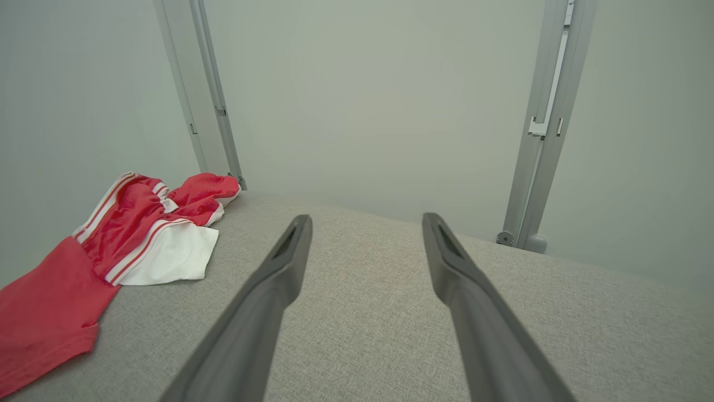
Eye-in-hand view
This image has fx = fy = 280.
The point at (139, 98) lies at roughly 0.802 m from the camera.
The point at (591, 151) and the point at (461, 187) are 0.257 m apart.
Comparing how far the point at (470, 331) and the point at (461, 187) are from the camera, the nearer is the point at (470, 331).
